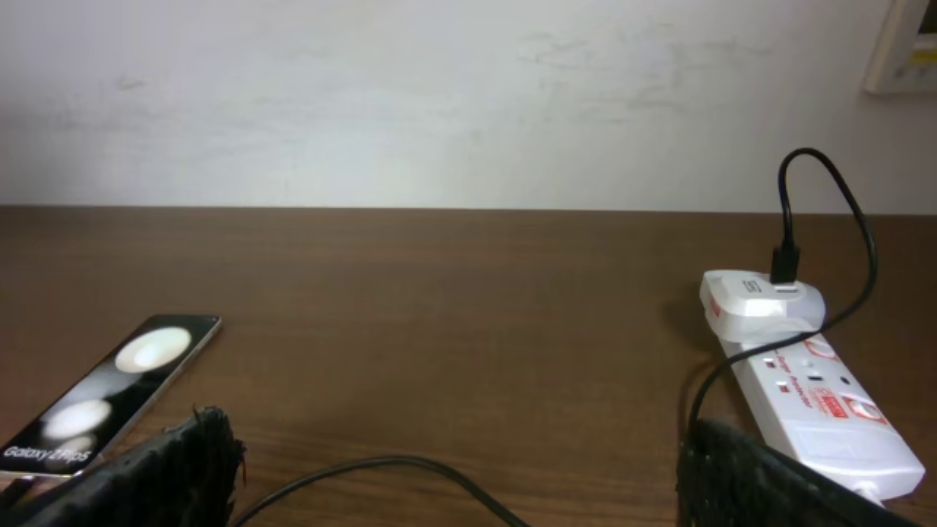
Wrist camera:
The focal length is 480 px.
Fingertips to the phone, what's the distance in cm?
about 36.2 cm

